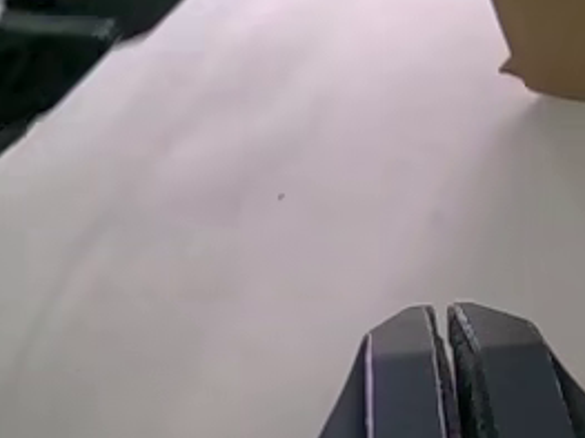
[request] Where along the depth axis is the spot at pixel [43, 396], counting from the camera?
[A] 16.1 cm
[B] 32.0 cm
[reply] B
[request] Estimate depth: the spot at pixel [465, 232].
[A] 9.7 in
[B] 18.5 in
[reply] A
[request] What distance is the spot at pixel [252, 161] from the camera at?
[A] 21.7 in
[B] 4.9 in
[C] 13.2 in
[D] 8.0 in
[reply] C
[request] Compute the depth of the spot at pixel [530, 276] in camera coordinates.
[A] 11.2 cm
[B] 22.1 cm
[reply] B
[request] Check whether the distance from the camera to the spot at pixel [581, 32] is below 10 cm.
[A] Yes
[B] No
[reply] B
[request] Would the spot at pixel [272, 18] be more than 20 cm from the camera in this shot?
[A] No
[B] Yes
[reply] B
